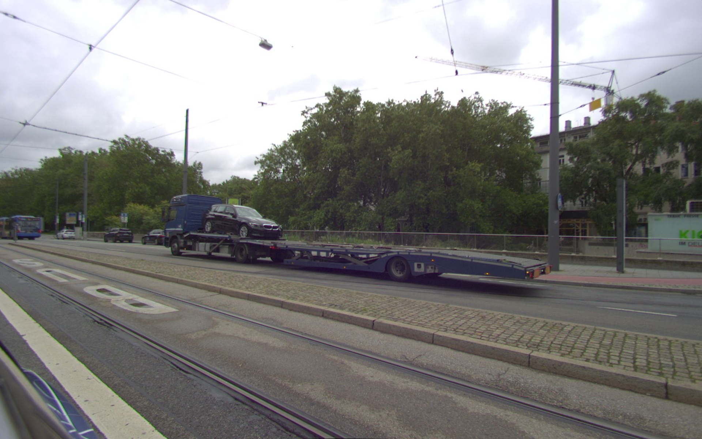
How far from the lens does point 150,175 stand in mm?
70846

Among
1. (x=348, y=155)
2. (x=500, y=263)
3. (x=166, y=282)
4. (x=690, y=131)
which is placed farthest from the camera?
(x=348, y=155)

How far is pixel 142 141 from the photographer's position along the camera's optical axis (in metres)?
72.3

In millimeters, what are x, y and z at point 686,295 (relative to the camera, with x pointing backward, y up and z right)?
(-9051, -1856, 8458)

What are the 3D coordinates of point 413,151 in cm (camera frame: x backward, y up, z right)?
(-5303, 944, 983)

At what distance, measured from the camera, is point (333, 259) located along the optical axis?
45.8 ft

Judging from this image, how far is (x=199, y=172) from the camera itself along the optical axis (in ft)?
256

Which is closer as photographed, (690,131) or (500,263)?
(500,263)

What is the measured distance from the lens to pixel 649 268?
48.6 feet

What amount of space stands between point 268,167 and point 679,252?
175ft

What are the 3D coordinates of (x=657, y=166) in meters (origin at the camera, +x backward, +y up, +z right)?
(-49.56, 6.83, 42.46)

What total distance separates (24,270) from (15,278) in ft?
7.56

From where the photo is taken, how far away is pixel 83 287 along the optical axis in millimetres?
8608

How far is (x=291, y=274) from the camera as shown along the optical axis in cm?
1164

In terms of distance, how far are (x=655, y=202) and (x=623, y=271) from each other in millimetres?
33579

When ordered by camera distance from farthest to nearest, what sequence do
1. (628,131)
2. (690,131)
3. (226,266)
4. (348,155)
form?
1. (348,155)
2. (628,131)
3. (690,131)
4. (226,266)

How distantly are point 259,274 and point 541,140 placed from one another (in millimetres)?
65089

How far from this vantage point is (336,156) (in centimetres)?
5255

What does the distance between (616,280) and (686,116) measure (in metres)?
38.2

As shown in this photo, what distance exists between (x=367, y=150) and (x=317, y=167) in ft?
28.3

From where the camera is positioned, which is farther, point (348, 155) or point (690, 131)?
point (348, 155)

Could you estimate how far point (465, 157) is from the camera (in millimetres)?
55090

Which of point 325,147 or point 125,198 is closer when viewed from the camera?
point 325,147
